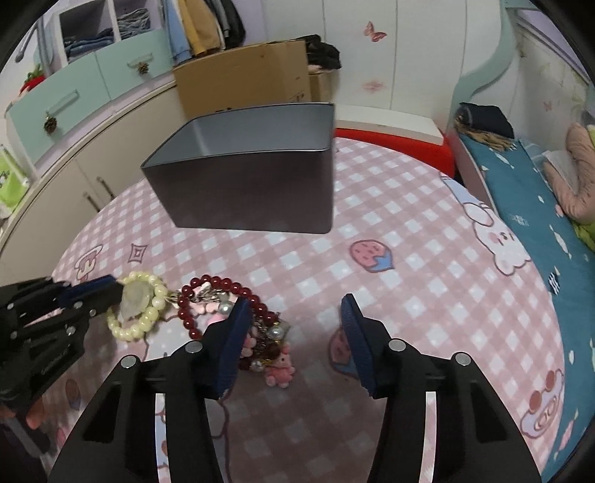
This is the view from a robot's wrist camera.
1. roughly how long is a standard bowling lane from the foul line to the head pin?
it's 60 feet, or about 18.3 metres, from the foul line to the head pin.
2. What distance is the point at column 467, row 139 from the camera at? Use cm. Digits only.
83.2
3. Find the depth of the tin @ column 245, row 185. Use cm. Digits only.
14.3
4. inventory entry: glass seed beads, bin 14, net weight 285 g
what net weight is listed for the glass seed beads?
the glass seed beads are listed at 285 g.
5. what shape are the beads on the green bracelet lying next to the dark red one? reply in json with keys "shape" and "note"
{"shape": "round", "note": "the bracelet next to the dark red one is pale yellow, not green"}
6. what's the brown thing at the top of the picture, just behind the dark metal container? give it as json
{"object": "cardboard box"}
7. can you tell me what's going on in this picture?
black gripper fingers are reaching over a round table with a pink checked cloth, where some beaded bracelets lie in front of a dark metal tin, with cabinets and a bed around it.
